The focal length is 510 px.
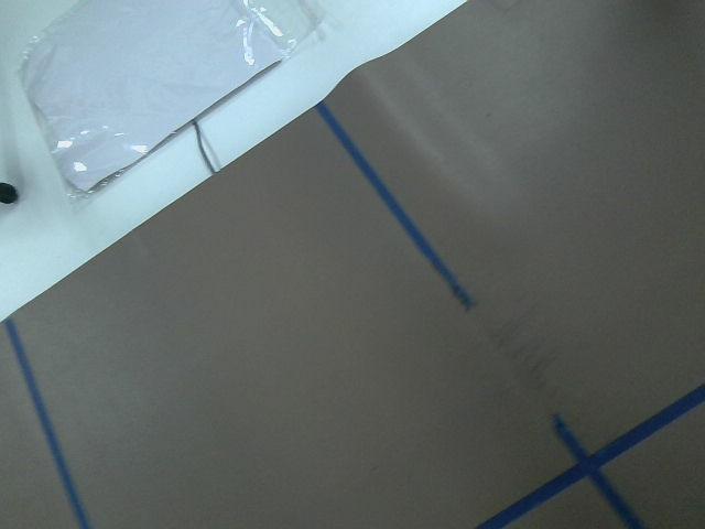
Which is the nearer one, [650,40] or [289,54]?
[650,40]

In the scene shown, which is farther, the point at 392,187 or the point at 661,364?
the point at 392,187

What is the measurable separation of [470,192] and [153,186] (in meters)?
0.42

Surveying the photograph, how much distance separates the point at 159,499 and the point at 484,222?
1.242 feet

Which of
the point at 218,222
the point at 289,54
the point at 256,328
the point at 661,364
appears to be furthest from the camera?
the point at 289,54

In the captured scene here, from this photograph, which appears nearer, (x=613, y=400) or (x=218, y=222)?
(x=613, y=400)

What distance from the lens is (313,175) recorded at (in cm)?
49.8

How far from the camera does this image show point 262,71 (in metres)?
0.67

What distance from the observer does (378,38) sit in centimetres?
64.5

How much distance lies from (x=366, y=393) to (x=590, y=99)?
32.4 centimetres

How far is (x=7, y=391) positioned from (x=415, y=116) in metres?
0.50

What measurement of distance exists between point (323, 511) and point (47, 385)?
0.31 meters

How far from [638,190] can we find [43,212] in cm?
71.0

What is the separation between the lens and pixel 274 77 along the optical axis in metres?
0.67

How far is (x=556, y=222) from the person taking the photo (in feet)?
1.42

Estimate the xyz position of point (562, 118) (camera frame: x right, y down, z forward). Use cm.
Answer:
(18.6, -13.2, 45.4)

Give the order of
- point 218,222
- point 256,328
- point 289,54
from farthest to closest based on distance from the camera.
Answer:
point 289,54
point 218,222
point 256,328

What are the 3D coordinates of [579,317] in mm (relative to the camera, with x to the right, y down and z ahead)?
(181, 40, 409)

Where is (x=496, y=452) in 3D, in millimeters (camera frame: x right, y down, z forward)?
(112, 144, 400)

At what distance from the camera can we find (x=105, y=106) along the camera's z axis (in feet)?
2.33

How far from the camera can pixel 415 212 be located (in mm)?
464

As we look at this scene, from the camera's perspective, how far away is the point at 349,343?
44.9 cm

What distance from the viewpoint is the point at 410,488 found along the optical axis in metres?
0.41
